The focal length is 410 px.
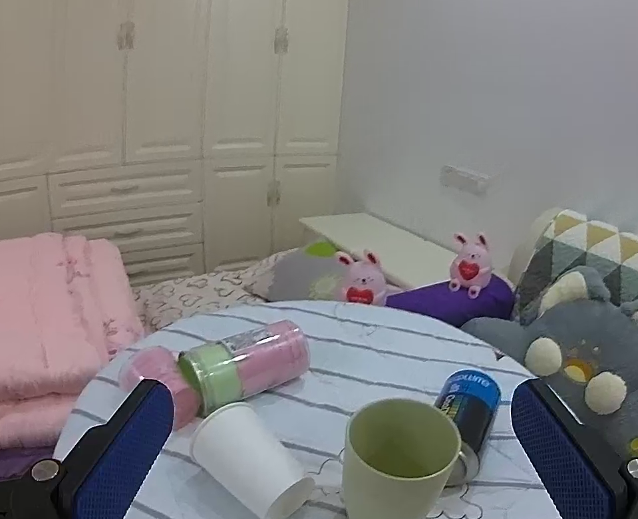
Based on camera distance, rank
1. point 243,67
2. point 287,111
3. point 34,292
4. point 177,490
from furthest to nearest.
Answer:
point 287,111 → point 243,67 → point 34,292 → point 177,490

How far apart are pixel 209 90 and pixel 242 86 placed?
0.561 ft

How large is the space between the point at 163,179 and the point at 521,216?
5.221 feet

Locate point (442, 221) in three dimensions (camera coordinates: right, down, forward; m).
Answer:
(0.513, -0.158, 1.651)

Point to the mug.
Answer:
(397, 467)

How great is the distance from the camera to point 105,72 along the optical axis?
5.106ft

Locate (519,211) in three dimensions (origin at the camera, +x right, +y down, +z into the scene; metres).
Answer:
(0.693, -0.169, 1.293)

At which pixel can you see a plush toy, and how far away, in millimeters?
[589,372], 719 millimeters

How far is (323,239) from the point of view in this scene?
174.0 centimetres

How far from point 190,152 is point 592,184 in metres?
1.726

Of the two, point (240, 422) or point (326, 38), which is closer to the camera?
point (240, 422)

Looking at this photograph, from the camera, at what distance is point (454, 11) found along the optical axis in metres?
1.381

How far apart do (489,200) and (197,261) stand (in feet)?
4.776

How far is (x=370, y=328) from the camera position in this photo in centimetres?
57.2

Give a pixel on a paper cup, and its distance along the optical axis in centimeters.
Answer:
[249, 457], 28.0 centimeters

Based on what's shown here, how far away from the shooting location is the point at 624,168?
91.9 cm

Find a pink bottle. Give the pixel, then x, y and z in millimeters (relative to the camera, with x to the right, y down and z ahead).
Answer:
[246,369], at (-73, 109, 395)

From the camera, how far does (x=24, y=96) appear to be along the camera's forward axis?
1.397 m

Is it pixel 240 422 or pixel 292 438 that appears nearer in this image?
pixel 240 422

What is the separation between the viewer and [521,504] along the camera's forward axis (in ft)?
0.915

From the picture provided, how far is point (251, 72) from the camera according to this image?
6.232ft
